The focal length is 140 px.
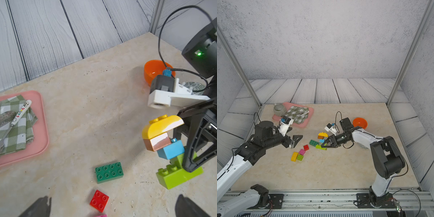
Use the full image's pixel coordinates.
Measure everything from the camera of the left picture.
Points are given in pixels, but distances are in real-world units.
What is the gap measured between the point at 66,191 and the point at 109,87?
0.333 m

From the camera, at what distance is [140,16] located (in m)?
0.710

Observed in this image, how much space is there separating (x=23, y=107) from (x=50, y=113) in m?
0.070

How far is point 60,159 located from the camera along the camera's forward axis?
342 mm

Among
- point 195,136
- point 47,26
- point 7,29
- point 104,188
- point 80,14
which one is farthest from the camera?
point 80,14

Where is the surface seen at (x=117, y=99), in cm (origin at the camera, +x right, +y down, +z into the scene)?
(3.1, -2.6, 47.7)

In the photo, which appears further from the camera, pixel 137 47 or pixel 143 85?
pixel 137 47

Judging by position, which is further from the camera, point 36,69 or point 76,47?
point 76,47

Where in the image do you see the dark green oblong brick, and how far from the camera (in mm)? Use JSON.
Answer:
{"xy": [109, 172], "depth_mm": 319}

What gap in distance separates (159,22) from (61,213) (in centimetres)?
85.7

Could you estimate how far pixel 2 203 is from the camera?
0.279 m

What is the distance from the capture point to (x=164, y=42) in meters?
0.728

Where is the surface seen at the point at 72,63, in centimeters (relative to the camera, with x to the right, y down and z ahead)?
(-14.1, -16.3, 57.8)

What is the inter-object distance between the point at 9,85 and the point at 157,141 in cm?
49.2

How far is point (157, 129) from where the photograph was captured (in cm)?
22.0

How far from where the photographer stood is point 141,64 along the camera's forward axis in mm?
609

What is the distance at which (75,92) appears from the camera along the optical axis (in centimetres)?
48.2

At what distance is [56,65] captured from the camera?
554 millimetres
